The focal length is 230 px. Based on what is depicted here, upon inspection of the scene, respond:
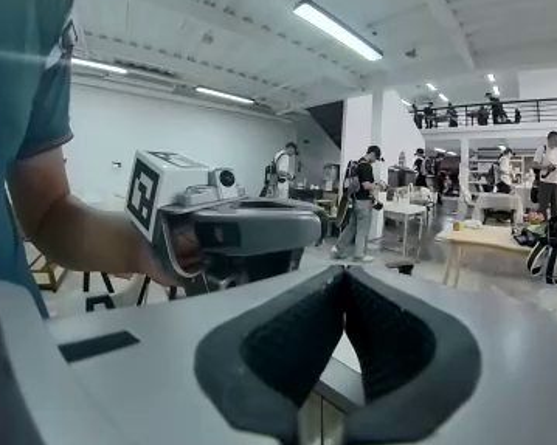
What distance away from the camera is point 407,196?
2935 mm

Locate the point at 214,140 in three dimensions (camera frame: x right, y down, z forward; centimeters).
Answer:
(-147.8, -174.6, 511.7)

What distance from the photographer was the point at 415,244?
9.943 ft

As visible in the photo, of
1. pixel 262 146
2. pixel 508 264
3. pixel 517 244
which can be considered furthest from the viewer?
pixel 262 146

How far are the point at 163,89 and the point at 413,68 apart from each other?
14.722 feet

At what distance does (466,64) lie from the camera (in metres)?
1.78

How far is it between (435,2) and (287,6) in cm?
141.2

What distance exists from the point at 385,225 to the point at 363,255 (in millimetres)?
858

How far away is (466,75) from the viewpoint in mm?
1889

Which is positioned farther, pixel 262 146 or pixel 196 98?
pixel 262 146

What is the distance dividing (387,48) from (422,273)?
9.506 feet

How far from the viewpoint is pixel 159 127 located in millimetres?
4571

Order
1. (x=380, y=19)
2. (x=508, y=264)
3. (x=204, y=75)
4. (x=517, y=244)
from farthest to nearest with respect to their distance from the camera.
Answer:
(x=204, y=75)
(x=508, y=264)
(x=380, y=19)
(x=517, y=244)

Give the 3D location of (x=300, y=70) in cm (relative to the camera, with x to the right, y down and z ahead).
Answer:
(23.5, -240.3, 323.7)

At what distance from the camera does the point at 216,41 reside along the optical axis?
8.432 ft

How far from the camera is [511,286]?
1837mm

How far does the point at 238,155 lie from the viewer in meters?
5.44

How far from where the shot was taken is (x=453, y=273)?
2.41 metres

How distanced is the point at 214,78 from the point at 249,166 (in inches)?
90.64

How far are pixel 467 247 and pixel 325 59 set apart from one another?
2.96 meters

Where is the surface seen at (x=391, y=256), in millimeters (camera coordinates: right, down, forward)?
(1560, 552, 3134)

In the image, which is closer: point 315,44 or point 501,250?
point 501,250
